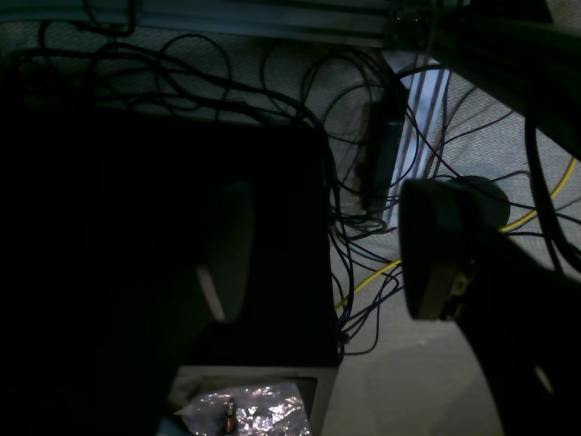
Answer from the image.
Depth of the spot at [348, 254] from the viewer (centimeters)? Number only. 72.8
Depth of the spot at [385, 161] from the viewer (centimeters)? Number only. 60.6
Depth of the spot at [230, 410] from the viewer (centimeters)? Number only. 26.2
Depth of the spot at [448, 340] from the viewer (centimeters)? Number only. 86.8
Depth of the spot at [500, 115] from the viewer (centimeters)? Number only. 57.3
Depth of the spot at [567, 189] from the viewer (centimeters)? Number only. 61.6
